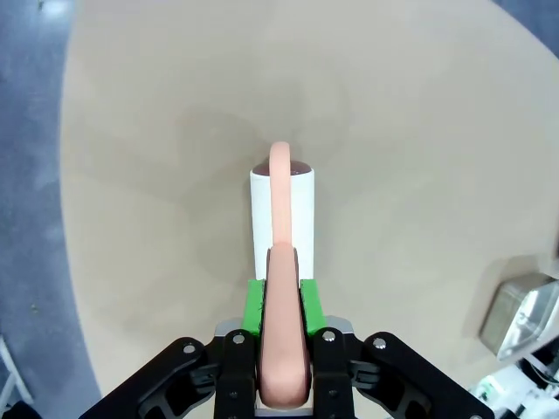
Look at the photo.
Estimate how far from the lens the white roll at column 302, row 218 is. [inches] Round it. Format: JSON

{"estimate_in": 8}

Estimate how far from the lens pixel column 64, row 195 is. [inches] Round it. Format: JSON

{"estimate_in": 8}

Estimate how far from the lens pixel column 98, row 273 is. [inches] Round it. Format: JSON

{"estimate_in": 9}

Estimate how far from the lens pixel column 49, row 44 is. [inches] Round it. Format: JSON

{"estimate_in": 29}

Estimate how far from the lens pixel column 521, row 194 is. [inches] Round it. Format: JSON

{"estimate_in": 14}

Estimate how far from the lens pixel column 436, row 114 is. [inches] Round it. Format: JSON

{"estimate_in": 11}

